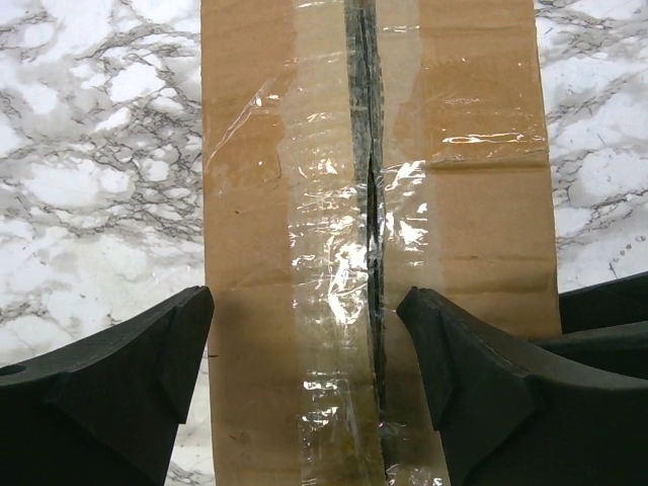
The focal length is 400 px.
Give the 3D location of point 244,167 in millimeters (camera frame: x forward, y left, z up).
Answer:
(164, 34, 33)

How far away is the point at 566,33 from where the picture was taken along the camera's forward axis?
0.371 metres

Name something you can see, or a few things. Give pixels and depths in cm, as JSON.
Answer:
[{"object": "box", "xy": [254, 203], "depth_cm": 16.1}]

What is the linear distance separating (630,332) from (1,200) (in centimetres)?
50.9

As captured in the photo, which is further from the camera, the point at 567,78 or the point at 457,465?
the point at 567,78

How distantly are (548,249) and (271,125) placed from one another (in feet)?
0.389

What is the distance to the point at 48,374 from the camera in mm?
70

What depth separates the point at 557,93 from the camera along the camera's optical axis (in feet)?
1.198

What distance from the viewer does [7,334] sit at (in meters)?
0.379

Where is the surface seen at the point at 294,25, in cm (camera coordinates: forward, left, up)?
(16.5, 1.4, 9.3)

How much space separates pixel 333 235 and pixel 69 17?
1.484 ft

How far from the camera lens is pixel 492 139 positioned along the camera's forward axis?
0.496 feet

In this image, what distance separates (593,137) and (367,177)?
31.7 cm

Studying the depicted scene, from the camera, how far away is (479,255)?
148 millimetres

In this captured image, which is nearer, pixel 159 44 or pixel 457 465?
pixel 457 465

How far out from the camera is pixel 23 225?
0.392 meters

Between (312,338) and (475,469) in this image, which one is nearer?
(475,469)

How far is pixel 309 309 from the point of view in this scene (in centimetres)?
14.9
